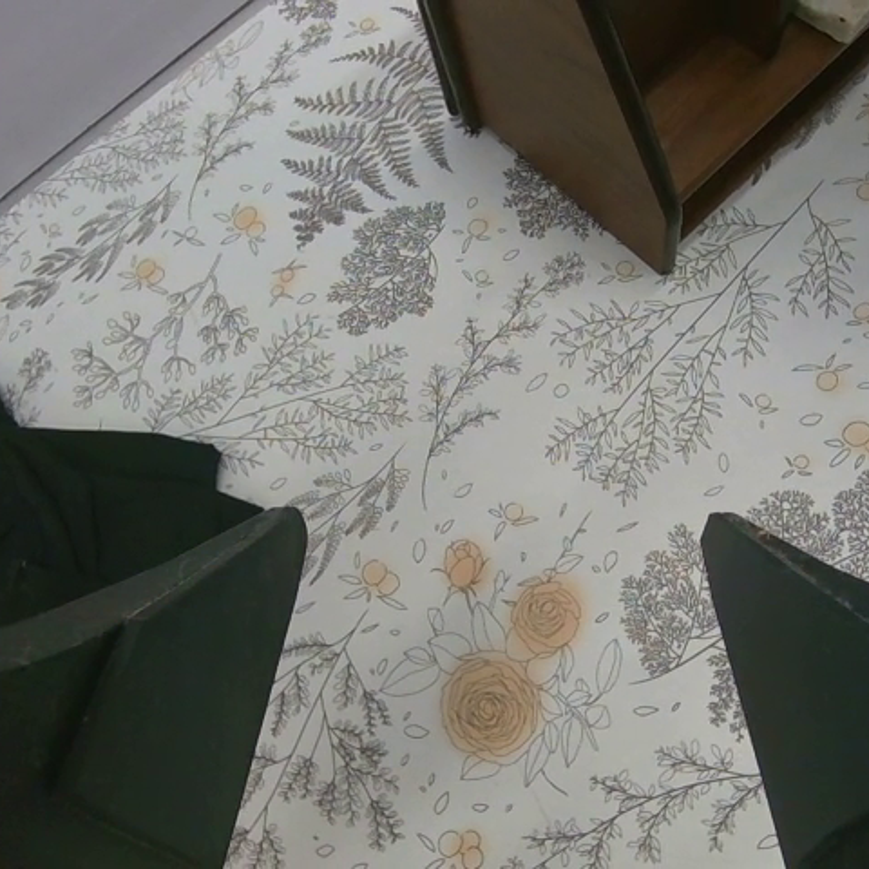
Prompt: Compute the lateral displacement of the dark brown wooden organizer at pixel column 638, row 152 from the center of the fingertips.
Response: right: 45 mm

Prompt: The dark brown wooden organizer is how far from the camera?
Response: 246 mm

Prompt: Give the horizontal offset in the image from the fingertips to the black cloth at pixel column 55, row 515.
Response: left: 198 mm

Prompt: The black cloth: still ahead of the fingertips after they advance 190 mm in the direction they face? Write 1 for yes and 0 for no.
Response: 0

